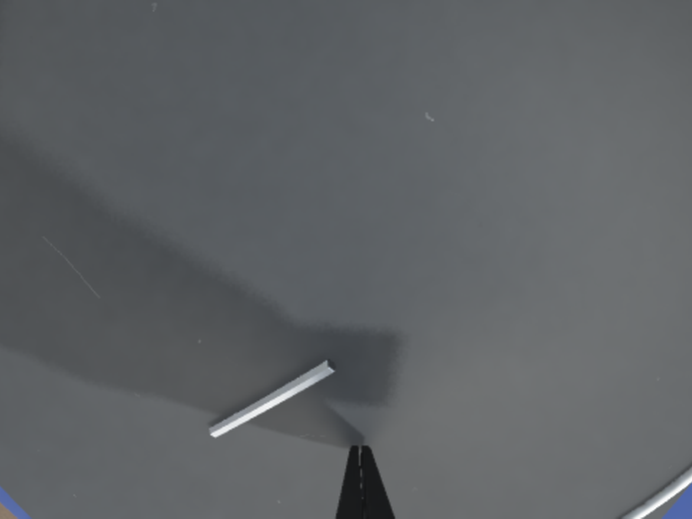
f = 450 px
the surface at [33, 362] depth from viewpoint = 11.4 cm
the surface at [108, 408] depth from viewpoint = 12.1 cm
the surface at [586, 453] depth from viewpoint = 12.1 cm
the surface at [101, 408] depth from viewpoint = 12.1 cm
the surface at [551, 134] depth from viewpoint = 7.3 cm
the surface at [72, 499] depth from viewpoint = 16.4 cm
